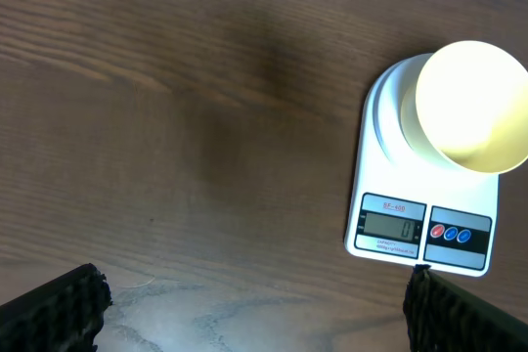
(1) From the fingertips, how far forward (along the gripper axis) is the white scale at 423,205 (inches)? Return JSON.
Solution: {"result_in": 7.8}
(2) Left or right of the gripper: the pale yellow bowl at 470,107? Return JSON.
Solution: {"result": "right"}
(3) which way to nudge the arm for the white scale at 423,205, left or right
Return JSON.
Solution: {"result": "right"}
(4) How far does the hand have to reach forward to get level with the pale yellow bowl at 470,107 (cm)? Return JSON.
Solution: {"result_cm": 23.7}
